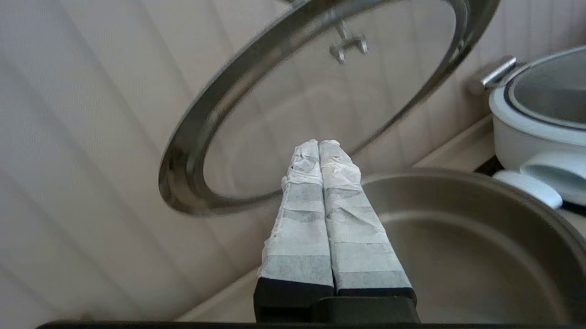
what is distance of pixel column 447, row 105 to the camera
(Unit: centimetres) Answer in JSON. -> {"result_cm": 54.5}
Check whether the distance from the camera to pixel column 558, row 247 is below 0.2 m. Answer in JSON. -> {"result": false}
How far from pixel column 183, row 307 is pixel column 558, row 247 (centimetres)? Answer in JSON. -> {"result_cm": 49.3}
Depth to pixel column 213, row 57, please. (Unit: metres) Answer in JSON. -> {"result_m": 0.365}
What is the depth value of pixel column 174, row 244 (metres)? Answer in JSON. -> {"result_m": 0.433}
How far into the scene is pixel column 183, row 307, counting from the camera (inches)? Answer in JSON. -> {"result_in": 18.5}
